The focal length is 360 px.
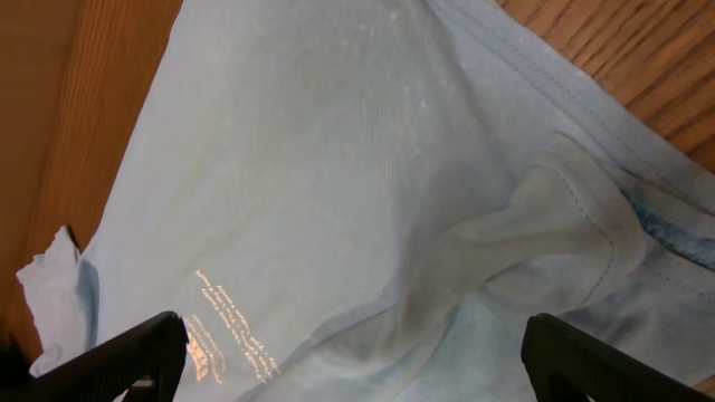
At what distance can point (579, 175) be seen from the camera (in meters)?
0.14

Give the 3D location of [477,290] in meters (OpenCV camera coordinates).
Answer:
(0.056, 0.042, 0.165)

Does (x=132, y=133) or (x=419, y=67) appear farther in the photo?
(x=132, y=133)

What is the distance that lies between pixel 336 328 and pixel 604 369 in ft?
0.56

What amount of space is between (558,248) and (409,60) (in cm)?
10.7

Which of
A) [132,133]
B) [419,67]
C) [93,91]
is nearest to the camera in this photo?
[419,67]

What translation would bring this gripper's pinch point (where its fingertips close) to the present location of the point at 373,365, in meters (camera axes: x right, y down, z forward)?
(0.011, 0.059, 0.110)

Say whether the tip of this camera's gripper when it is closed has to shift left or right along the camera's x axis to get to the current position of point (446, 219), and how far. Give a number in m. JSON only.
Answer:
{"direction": "right", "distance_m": 0.045}

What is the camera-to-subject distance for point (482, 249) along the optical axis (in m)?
0.16

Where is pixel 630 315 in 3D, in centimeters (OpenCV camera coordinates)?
(10.9, 4.6, 14.1)

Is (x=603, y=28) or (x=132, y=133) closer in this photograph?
(x=603, y=28)

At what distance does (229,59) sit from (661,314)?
26.2 cm

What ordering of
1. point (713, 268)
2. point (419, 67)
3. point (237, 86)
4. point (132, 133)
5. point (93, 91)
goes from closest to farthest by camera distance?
point (713, 268), point (419, 67), point (237, 86), point (132, 133), point (93, 91)

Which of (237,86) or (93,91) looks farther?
(93,91)

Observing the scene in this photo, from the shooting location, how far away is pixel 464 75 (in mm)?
163

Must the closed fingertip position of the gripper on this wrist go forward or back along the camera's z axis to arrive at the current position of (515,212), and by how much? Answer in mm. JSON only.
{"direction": "forward", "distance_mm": 55}

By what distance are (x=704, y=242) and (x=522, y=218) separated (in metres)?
0.06

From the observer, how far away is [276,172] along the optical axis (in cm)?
22.9

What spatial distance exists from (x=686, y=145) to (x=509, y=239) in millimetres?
68

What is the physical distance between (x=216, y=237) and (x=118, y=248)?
0.15 m

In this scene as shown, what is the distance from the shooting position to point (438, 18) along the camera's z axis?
0.542 ft

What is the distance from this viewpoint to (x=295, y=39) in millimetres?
209

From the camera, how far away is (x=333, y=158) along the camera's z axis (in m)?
0.21

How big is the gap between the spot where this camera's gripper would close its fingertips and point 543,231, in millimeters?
94

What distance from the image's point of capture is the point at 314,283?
8.83 inches

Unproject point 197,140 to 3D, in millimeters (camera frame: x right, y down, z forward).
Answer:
(-116, -44, 266)

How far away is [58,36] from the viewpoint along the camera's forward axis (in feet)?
1.11
